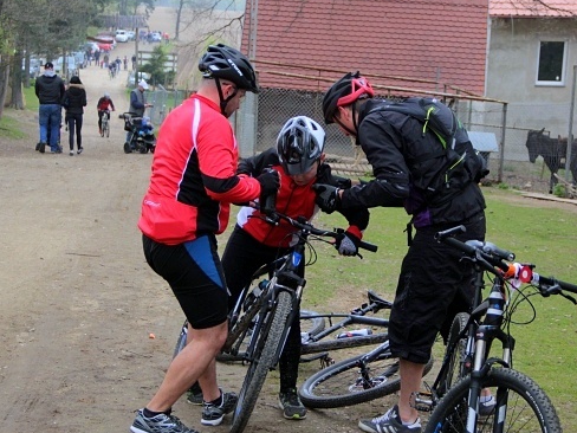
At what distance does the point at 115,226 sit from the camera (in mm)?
12864

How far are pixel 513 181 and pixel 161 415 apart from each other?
20.7m

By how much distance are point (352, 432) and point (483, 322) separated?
1614mm

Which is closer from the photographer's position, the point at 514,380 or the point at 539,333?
the point at 514,380

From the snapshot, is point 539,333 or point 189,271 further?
point 539,333

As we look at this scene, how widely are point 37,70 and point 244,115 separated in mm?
58748

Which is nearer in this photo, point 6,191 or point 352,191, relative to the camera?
point 352,191

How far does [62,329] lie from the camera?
7.75 m

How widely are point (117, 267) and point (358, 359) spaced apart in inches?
173

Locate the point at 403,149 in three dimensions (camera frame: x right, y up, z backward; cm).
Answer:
(61, 35, -550)

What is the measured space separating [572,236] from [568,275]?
4.03m

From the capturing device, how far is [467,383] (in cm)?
452

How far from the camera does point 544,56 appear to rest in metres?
34.9

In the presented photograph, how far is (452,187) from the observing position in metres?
5.57

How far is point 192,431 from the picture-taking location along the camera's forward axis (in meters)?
5.48

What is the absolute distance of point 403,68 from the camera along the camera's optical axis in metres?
31.9

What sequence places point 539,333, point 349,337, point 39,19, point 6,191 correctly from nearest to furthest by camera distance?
point 349,337, point 539,333, point 6,191, point 39,19

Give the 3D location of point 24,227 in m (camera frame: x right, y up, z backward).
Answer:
(-3.07, -0.13, -12.19)

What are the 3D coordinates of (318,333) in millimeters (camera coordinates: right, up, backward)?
(204, -789, -7064)

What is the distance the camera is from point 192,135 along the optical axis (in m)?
5.23

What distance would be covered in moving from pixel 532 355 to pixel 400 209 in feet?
29.7

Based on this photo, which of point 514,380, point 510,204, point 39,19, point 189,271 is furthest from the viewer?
point 39,19

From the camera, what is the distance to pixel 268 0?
32.0 m
